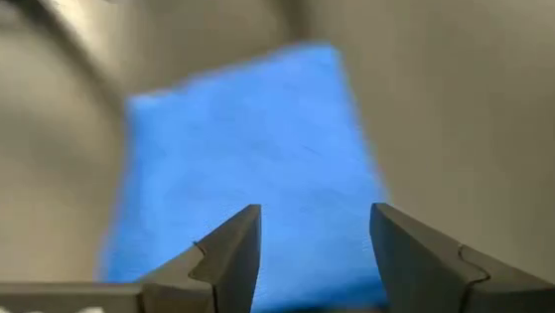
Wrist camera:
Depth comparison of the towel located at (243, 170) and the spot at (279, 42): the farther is the spot at (279, 42).
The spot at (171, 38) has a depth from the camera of 29 cm.
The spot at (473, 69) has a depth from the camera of 19 cm.
